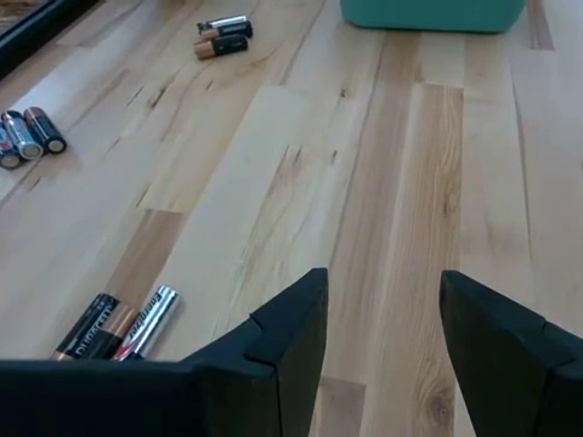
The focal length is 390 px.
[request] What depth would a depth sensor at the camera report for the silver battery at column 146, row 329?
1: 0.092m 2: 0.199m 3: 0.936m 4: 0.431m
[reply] 2
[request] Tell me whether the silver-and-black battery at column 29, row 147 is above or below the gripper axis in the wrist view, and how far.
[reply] Up: 0.011m
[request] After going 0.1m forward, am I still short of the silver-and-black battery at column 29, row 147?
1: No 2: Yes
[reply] 2
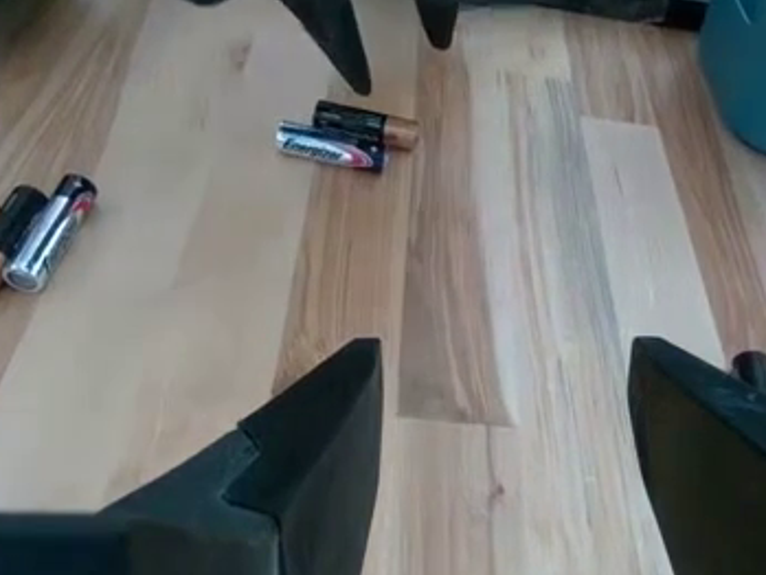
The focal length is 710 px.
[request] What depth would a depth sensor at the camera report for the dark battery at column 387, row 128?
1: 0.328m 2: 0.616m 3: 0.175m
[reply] 1
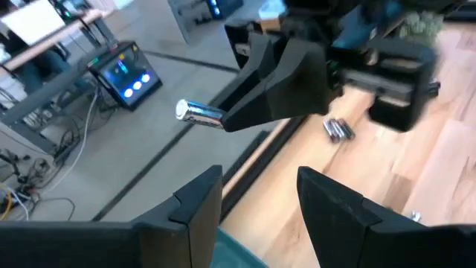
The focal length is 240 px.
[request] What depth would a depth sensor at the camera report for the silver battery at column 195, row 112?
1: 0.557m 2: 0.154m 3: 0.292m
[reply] 2
